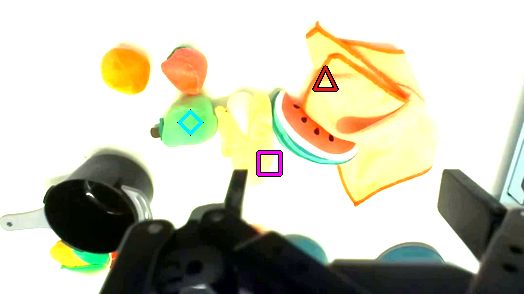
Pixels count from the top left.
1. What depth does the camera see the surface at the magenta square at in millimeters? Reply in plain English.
About 460mm.
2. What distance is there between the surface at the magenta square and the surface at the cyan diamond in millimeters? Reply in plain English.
Around 115mm, point to point.
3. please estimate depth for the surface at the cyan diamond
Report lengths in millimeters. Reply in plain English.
421mm or so.
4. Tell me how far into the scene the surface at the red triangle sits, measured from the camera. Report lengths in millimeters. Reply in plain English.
The camera is 432mm from the surface at the red triangle.
